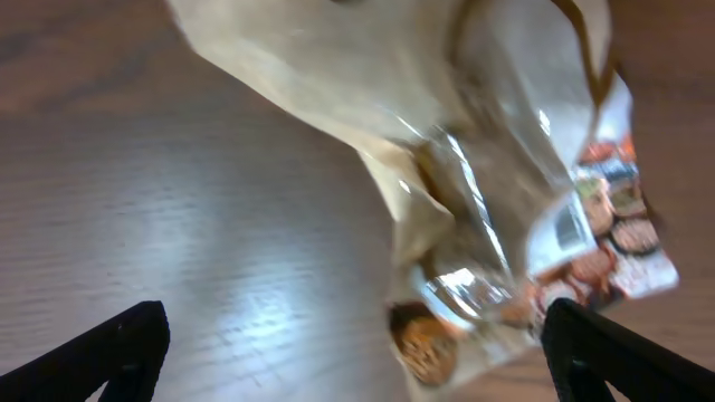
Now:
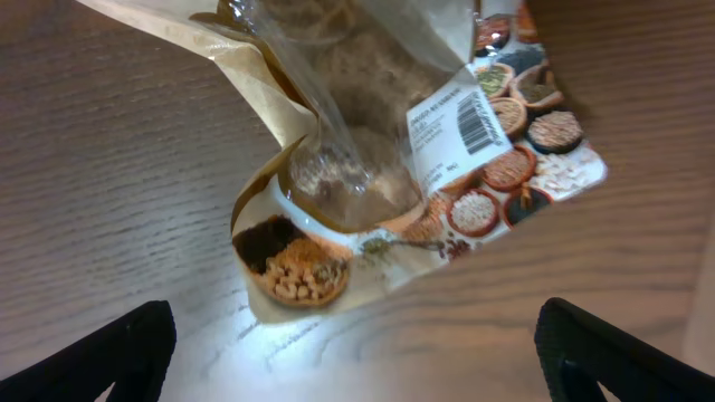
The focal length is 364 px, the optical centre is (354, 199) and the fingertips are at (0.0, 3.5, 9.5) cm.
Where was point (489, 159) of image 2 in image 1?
[577, 254]
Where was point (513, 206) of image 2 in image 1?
[592, 295]
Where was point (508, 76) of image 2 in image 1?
[603, 186]
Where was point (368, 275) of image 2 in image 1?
[473, 350]
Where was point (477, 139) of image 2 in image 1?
[569, 236]
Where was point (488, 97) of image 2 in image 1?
[583, 203]
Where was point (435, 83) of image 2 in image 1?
[552, 197]
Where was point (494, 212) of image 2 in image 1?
[575, 299]
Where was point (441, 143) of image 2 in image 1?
[539, 238]
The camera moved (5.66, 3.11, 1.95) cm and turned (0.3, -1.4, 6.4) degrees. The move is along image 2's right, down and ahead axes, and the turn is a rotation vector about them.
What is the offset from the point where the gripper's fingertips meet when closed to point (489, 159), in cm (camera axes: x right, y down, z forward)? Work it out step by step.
Same point in image 1: (577, 254)
Lens distortion: small
With the camera's turn undone = (577, 254) rotated by (-0.3, 1.4, -6.4) degrees = (595, 231)
Shift in x = 595 - 489 = 106 px
Pixels from centre = 595 - 354 = 241 px
Depth = (focal length · move right - pixels from centre · move ahead) / shift = (364 · 5.66 - 241 · 1.95) / 106 = (2060.24 - 469.95) / 106 = 1590.29 / 106 = 15.0 cm
Right of the camera = (x - centre x) · depth / focal length = (489 - 354) · 15.0 / 364 = 5.6 cm
Down from the camera = (y - centre y) · depth / focal length = (159 - 199) · 15.0 / 364 = -1.6 cm
From the fingertips = (right, down, depth) - fingertips = (5.6, -1.6, 15.0) - (0.0, 3.5, 9.5) = (5.6, -5.1, 5.5) cm
Between the fingers? no
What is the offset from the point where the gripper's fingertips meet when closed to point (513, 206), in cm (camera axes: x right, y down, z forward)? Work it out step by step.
Same point in image 1: (592, 295)
Lens distortion: small
With the camera's turn undone = (592, 295) rotated by (-0.3, 1.4, -6.4) degrees = (615, 271)
Shift in x = 615 - 513 = 102 px
Pixels from centre = 615 - 354 = 261 px
Depth = (focal length · move right - pixels from centre · move ahead) / shift = (364 · 5.66 - 261 · 1.95) / 102 = (2060.24 - 508.95) / 102 = 1551.29 / 102 = 15.2 cm
Right of the camera = (x - centre x) · depth / focal length = (513 - 354) · 15.2 / 364 = 6.6 cm
Down from the camera = (y - centre y) · depth / focal length = (206 - 199) · 15.2 / 364 = 0.3 cm
From the fingertips = (right, down, depth) - fingertips = (6.6, 0.3, 15.2) - (0.0, 3.5, 9.5) = (6.6, -3.2, 5.7) cm
Between the fingers? no
